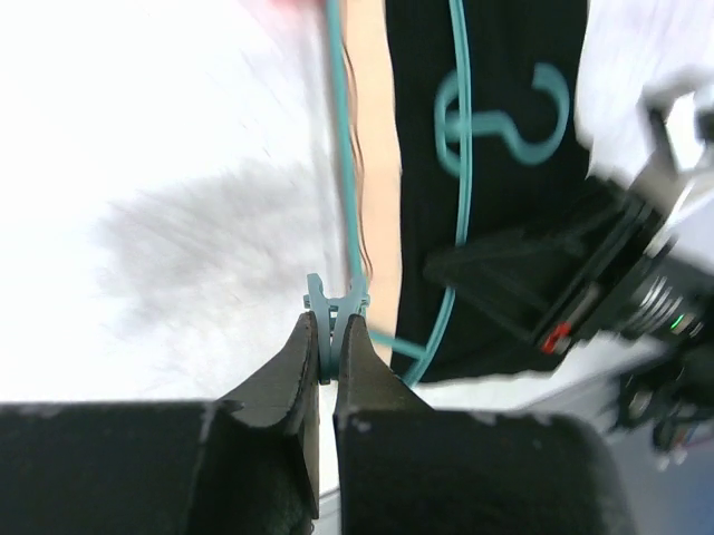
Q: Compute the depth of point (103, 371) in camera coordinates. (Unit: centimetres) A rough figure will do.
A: ~23 cm
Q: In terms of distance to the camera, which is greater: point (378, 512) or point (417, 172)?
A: point (417, 172)
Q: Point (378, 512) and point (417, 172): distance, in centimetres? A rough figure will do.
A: ~27 cm
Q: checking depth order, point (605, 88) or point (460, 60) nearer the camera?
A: point (460, 60)
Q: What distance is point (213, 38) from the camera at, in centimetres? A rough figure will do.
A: ~22 cm
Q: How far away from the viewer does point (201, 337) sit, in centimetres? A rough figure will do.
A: ~25 cm
